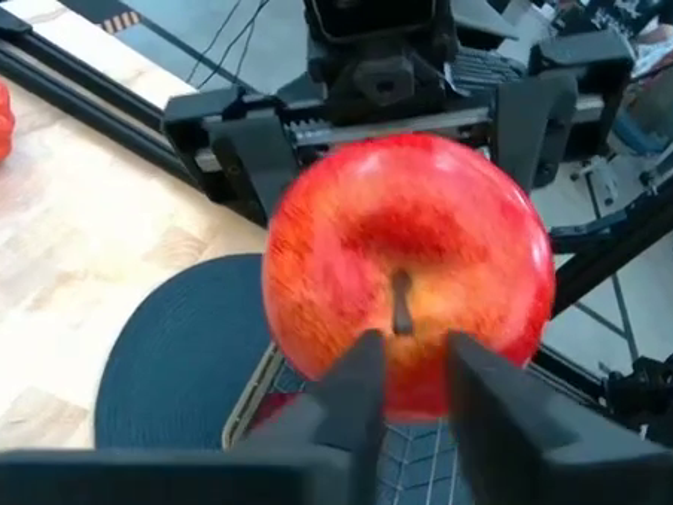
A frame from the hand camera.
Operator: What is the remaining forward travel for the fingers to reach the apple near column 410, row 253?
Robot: Still 0.9 centimeters.
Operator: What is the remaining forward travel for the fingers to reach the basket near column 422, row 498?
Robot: Still 26.8 centimeters.
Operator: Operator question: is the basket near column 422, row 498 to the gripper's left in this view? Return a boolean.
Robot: False
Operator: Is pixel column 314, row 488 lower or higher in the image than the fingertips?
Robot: Pixel column 314, row 488 is lower in the image.
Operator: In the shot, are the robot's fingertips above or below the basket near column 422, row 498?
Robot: The robot's fingertips appear above the basket near column 422, row 498 in the shot.
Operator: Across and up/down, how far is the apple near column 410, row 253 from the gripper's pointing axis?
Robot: Go 0.1 centimeters to the left and 2.1 centimeters up.
